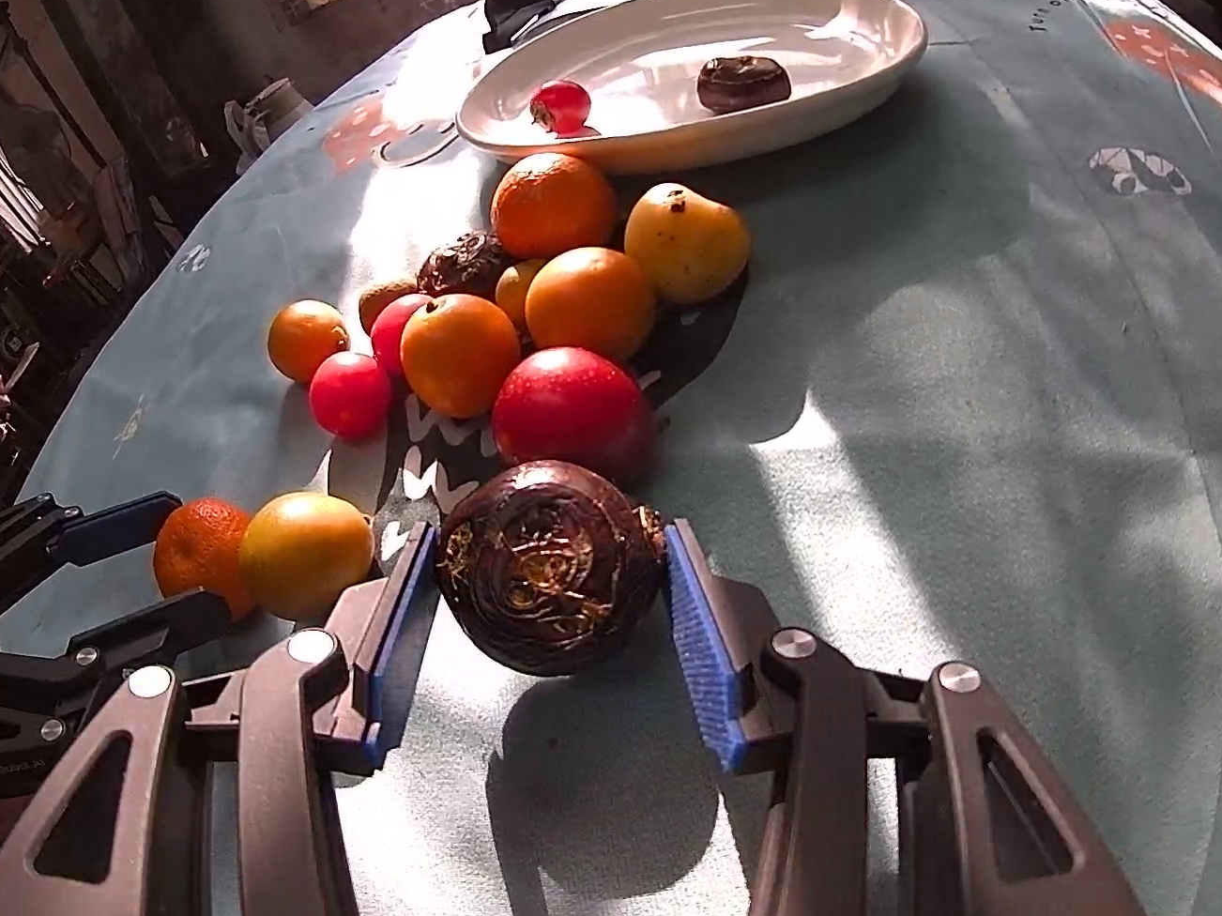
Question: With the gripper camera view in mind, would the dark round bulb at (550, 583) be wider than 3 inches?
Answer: no

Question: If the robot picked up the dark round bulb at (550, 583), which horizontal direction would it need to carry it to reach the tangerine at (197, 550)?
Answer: left

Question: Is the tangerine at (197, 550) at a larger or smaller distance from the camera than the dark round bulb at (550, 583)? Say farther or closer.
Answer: farther

